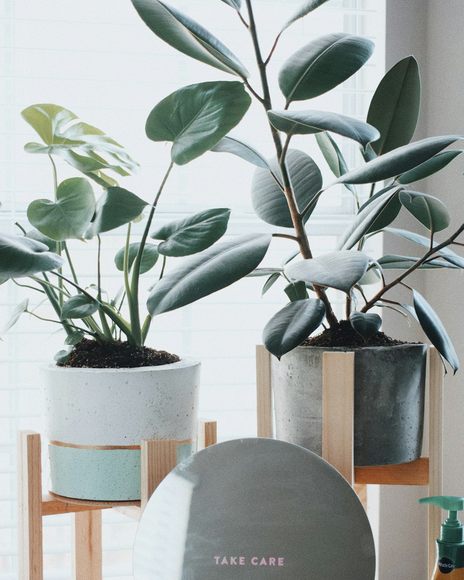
gripper opening for the plant stem at x=136, y=271 - 1.0 cm.
true width of the wooden stand leg at x=338, y=411 - 3.9 cm.
max dimension of the large glossy leaf at x=208, y=272 - 17.5 cm.
foreground pick, the large glossy leaf at x=208, y=272 vs the plant stem at x=136, y=271 - The large glossy leaf.
the plant stem at x=136, y=271 estimated length - 26.4 cm.
width (the white speckled planter at x=115, y=424) - 18.8 cm.
